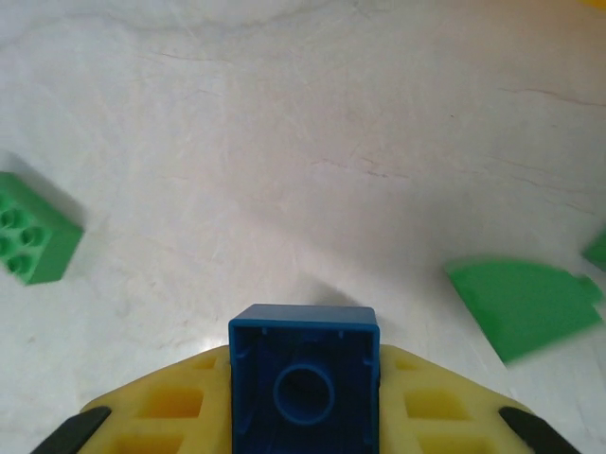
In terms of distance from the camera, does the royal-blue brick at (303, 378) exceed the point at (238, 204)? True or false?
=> false
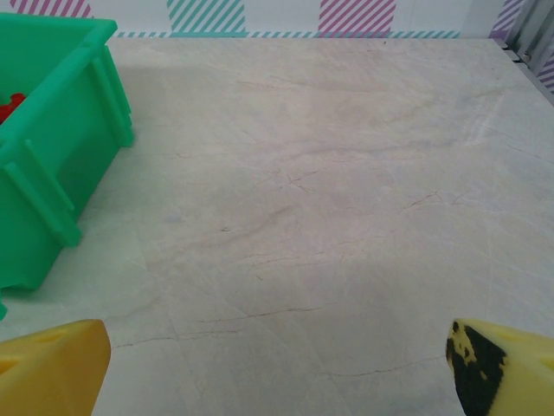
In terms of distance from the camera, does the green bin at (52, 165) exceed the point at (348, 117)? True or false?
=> false
